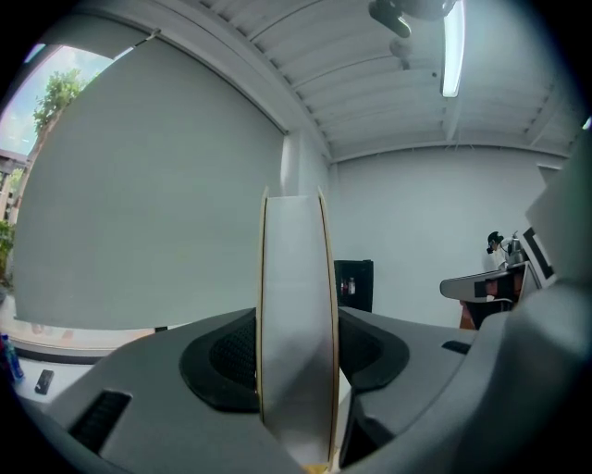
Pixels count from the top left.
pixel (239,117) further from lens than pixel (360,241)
no
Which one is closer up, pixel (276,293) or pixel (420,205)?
pixel (276,293)
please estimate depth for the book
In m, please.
0.08 metres
